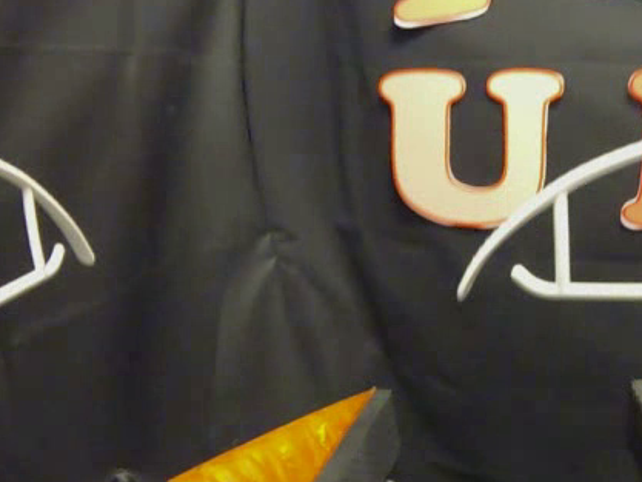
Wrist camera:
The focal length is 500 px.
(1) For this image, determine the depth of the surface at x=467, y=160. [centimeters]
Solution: 81.7
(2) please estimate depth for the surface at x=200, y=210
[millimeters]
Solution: 858
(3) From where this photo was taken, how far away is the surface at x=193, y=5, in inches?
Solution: 31.6
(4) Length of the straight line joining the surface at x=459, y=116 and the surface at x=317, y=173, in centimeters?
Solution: 29.8
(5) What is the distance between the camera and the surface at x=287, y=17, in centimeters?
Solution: 88.1
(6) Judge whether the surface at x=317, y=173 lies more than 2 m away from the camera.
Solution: no
